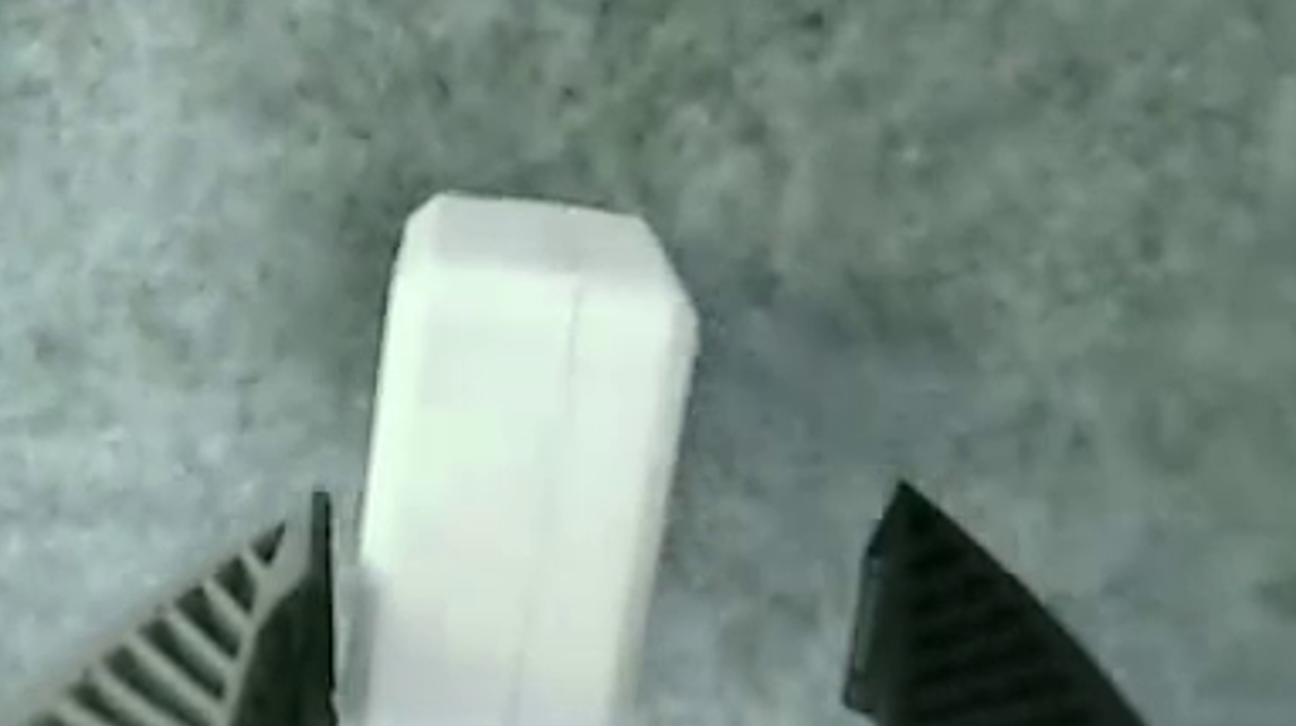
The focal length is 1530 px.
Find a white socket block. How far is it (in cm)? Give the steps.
Position in the image: (544, 327)
Edges: (360, 539), (652, 582)
Size in pixels = sqrt((652 - 360)^2 + (582 - 539)^2) = 295 px
Physical size: about 2.3 cm
Distance = focal length * physical size / size in pixels = 1530 * 2.3 / 295 = 11.9 cm
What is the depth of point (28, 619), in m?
0.145
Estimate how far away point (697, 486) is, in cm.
13.5
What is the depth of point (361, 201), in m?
0.135
